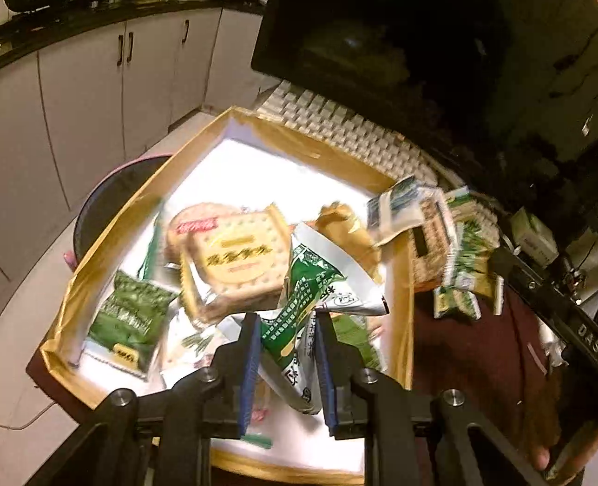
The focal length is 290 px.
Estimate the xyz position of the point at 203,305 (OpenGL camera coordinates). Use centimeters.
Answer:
(-5.6, -3.7, -15.9)

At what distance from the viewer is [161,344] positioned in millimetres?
152

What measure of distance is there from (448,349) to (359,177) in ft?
0.719

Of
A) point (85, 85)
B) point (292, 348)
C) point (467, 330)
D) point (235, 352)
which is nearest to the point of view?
point (235, 352)

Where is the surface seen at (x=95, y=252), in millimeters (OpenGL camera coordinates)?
(-127, -5, -146)

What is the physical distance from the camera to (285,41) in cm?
34.1

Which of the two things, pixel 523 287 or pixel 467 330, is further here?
pixel 467 330

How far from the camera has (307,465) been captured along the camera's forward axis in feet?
0.484

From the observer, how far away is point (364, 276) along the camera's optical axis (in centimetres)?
13.0

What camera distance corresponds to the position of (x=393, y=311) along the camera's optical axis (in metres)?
0.233

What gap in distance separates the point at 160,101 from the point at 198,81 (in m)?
0.336

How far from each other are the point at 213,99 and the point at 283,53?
1.393 m

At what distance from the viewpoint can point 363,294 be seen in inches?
4.93

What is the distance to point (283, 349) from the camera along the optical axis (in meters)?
0.114

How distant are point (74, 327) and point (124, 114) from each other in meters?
1.139

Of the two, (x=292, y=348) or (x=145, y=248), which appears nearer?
(x=292, y=348)

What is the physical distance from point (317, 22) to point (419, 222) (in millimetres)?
302

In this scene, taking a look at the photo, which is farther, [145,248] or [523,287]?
[145,248]

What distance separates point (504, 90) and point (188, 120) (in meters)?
1.613

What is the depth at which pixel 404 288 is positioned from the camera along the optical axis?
0.231m

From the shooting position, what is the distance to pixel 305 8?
294 millimetres

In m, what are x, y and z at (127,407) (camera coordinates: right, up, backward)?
(-0.047, -0.045, -0.059)

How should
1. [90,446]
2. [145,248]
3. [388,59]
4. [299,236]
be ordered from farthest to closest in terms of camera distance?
[388,59], [145,248], [299,236], [90,446]
